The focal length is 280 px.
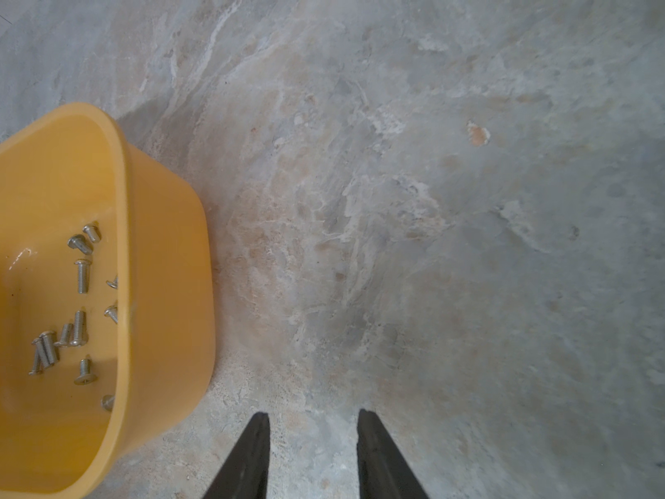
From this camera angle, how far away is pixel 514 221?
0.414ft

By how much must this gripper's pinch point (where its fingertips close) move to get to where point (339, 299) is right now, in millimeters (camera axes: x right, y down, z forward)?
(9, -31, 51)

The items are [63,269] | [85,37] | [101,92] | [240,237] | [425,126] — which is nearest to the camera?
[425,126]

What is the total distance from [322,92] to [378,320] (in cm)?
12.3

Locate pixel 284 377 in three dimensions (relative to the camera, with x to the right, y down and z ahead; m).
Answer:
(-0.026, 0.064, 0.145)

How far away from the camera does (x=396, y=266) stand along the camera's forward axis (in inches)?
5.42

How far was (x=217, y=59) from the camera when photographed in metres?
0.196

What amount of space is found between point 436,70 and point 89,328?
0.893ft

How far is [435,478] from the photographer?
0.388 ft

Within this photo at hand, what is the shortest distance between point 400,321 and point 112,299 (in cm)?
19.9

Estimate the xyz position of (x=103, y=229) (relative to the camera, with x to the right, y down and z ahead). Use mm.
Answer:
(-175, -14, 202)

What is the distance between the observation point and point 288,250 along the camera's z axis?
0.157 meters

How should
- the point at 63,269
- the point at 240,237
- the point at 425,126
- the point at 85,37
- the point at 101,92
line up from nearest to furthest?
the point at 425,126
the point at 240,237
the point at 63,269
the point at 101,92
the point at 85,37

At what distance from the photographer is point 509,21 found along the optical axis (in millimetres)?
140

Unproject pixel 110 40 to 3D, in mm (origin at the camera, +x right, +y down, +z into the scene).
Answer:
(-196, -172, 242)

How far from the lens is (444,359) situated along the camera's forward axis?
12.5 cm

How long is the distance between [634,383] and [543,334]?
0.029 m

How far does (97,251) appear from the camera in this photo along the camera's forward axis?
0.201 meters

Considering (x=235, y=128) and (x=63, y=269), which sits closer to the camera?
(x=235, y=128)

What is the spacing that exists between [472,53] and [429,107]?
0.095 ft

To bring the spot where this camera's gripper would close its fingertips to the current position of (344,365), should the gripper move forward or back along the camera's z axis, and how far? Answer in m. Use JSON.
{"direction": "forward", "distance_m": 0.045}

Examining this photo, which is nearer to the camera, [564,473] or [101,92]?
[564,473]

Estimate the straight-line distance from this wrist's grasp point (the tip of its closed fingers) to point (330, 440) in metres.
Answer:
0.052

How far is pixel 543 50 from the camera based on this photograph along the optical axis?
0.438ft

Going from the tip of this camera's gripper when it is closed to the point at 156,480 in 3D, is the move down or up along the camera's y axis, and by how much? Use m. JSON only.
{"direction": "down", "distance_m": 0.079}

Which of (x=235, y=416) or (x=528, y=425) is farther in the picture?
(x=235, y=416)

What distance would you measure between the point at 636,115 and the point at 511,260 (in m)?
0.067
